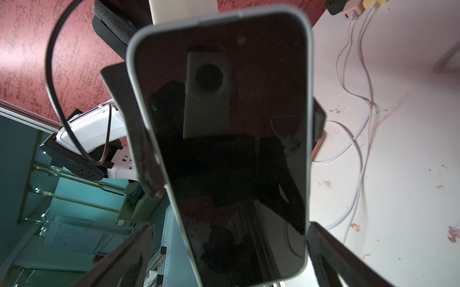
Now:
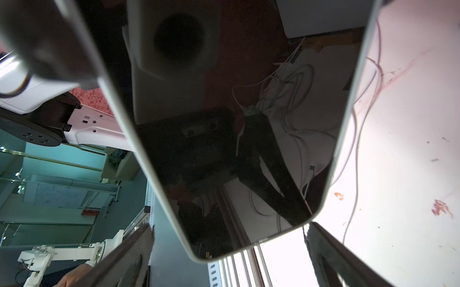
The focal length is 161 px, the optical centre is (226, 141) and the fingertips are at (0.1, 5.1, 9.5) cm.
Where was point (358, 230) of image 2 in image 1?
[379, 262]
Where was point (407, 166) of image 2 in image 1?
[416, 194]
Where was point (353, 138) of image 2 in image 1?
[360, 169]
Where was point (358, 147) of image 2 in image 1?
[364, 177]
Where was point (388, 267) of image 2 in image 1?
out of view
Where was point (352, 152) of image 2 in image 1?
[361, 182]
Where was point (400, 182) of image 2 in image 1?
[412, 210]
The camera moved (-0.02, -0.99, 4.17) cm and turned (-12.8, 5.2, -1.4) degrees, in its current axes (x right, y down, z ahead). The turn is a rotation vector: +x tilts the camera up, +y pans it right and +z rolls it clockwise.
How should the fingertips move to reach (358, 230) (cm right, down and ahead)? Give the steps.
Same point in image 1: (379, 262)
Lens distortion: small
With the camera's turn undone = (379, 262) rotated by (12.8, -5.2, 1.4) degrees = (336, 210)
Parallax in x = 336 − 358 = -22 px
Pixels from centre = 336 − 226 = 110 px
Depth = (focal length × move right − pixels from centre × move ahead) ÷ parallax = (161 × (-0.02) − 110 × 4.17) ÷ (-22) = (-3.22 − 458.7) ÷ (-22) = -461.92 ÷ (-22) = 21.0 cm
Right of the camera ≈ 17.2 cm
Down from the camera ≈ 10.9 cm
From the fingertips = (right, down, depth) − fingertips = (17.2, 10.9, 21.0) − (0.1, 5.1, 9.5) = (17.1, 5.8, 11.5) cm
Would closing now pinch that exact spot? no
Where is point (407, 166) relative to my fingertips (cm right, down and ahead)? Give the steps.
Same point in image 1: (416, 194)
Lens distortion: small
With the camera's turn undone = (416, 194) rotated by (12.8, -5.2, 1.4) degrees = (376, 157)
Parallax in x = 376 − 407 = -31 px
Pixels from centre = 376 − 226 = 150 px
Depth = (focal length × move right − pixels from centre × move ahead) ÷ parallax = (161 × (-0.02) − 150 × 4.17) ÷ (-31) = (-3.22 − 625.5) ÷ (-31) = -628.72 ÷ (-31) = 20.3 cm
Right of the camera ≈ 22.9 cm
Down from the camera ≈ 3.0 cm
From the fingertips = (right, down, depth) − fingertips = (22.9, 3.0, 20.3) − (0.1, 5.1, 9.5) = (22.8, -2.1, 10.8) cm
Would closing now pinch that exact spot? no
